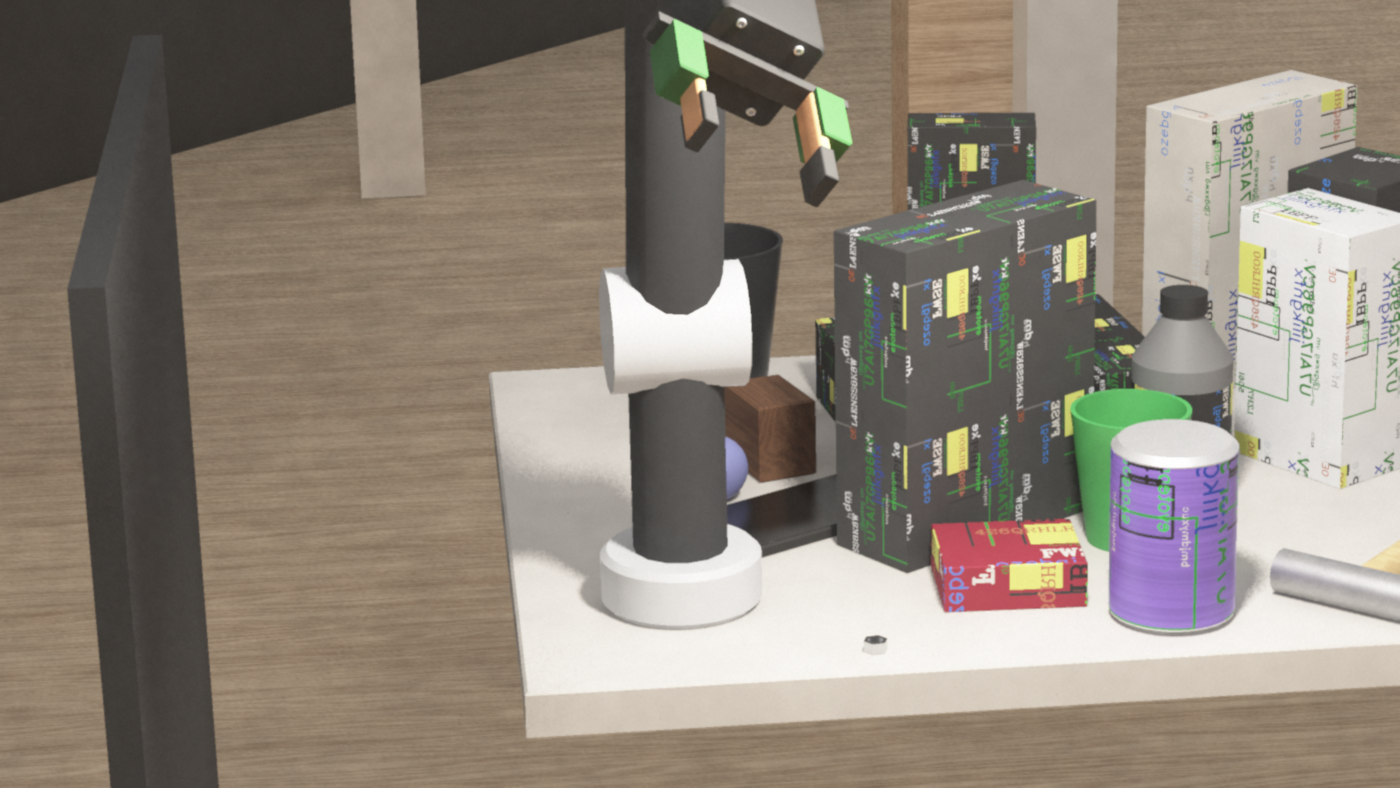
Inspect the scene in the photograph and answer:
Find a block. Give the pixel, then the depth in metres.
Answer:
[772, 427], 2.283 metres

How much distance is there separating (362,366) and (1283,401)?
2599 mm

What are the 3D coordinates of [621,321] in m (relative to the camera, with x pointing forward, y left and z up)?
(2.011, 0.045, 0.042)

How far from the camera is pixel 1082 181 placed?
3746 millimetres

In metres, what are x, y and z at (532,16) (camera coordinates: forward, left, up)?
(6.392, 0.305, 0.688)

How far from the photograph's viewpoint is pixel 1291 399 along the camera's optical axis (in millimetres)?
2274

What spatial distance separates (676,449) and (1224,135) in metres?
0.537

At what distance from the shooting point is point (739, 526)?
2.198 m

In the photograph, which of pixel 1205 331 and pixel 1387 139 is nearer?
pixel 1205 331

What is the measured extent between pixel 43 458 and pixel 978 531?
2.509 metres

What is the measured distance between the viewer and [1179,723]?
11.795ft

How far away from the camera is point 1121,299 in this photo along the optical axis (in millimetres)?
4941

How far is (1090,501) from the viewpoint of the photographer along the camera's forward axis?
2.161 meters

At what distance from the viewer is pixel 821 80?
20.244 ft

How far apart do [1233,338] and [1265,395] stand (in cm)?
14.8

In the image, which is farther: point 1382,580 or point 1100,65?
point 1100,65

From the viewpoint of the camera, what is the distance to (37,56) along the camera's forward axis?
18.192 feet

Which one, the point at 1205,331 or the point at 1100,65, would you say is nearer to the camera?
the point at 1205,331
